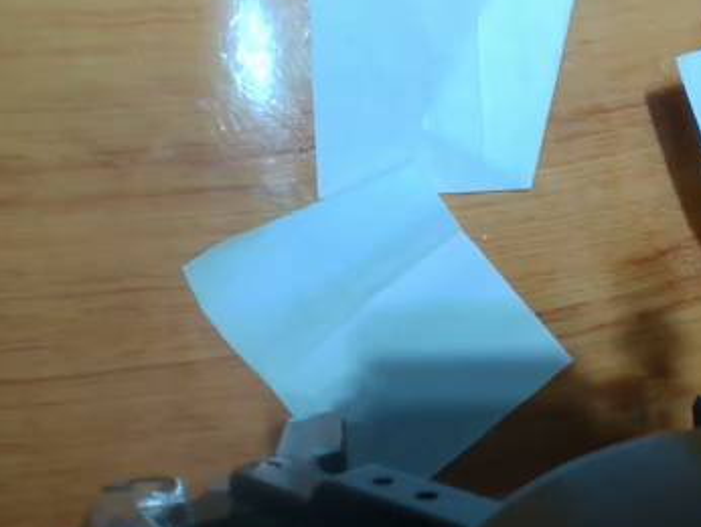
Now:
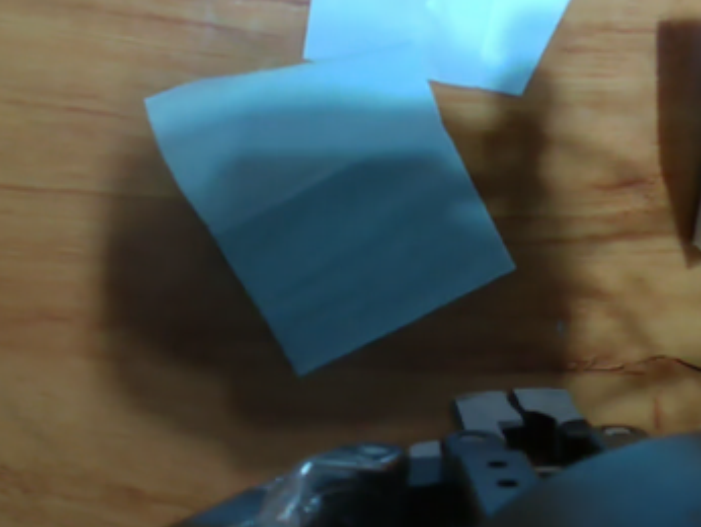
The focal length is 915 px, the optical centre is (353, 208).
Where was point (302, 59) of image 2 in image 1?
[317, 199]
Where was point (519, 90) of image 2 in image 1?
[528, 184]
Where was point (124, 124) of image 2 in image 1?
[169, 294]
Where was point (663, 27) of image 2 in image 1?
[651, 98]
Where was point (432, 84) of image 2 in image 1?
[444, 196]
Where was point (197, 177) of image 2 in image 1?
[240, 328]
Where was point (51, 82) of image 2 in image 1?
[97, 269]
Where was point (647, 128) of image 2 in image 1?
[665, 196]
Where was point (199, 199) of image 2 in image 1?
[246, 350]
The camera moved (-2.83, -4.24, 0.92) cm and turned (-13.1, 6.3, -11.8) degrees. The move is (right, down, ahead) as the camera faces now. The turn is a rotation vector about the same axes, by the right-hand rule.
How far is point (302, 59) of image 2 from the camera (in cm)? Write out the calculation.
Match in image 1: (317, 199)
Lens distortion: small
Corrected for the turn = (317, 199) rotated by (13.1, -6.3, 11.8) degrees = (238, -33)
Shift in y = -33 − 59 = -92 px
Pixels from centre = -33 − 208 = -241 px
Depth = (focal length × move down − pixels from centre × move ahead) ÷ shift = (915 × (-4.24) − (-241) × 0.92) ÷ (-92) = (-3879.6 − (-221.72)) ÷ (-92) = -3657.88 ÷ (-92) = 39.8 cm
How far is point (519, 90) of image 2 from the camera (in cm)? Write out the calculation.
Match in image 1: (528, 184)
Lens distortion: small
Corrected for the turn = (528, 184) rotated by (13.1, -6.3, 11.8) degrees = (452, 0)
Shift in y = 0 − 90 = -90 px
Pixels from centre = 0 − 208 = -208 px
Depth = (focal length × move down − pixels from centre × move ahead) ÷ shift = (915 × (-4.24) − (-208) × 0.92) ÷ (-90) = (-3879.6 − (-191.36)) ÷ (-90) = -3688.24 ÷ (-90) = 41.0 cm
